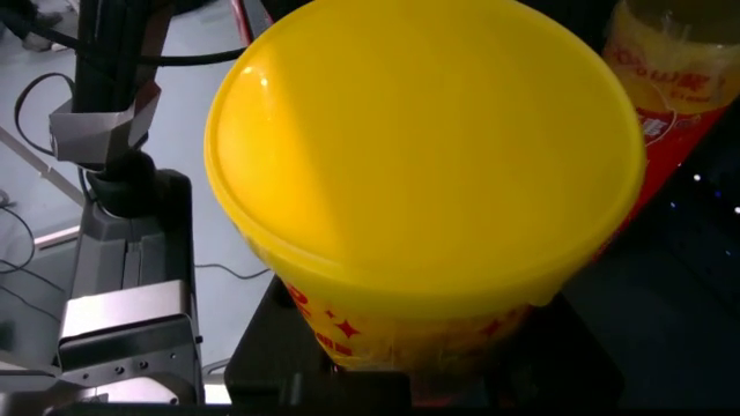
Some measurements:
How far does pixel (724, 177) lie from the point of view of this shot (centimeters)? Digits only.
27.2

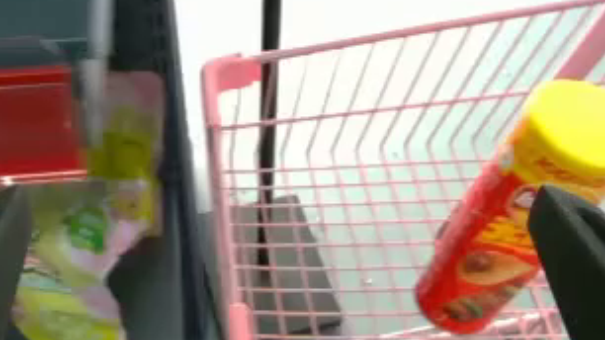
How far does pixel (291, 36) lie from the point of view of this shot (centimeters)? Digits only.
176.8

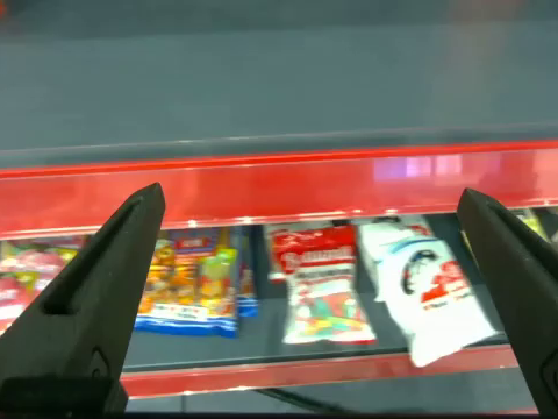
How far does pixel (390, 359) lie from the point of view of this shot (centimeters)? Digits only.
50.1

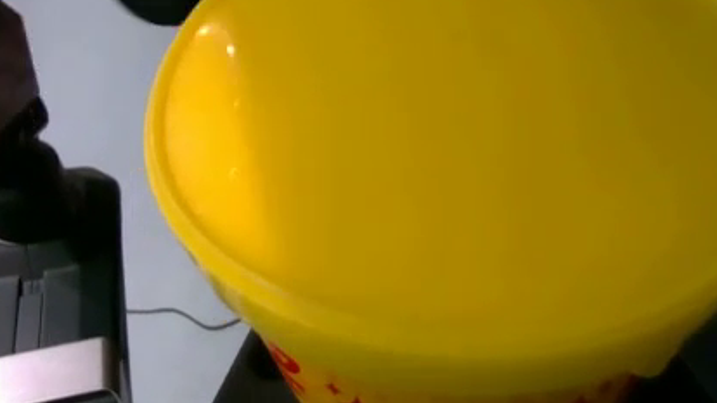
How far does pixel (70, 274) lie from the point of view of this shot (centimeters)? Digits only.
56.4

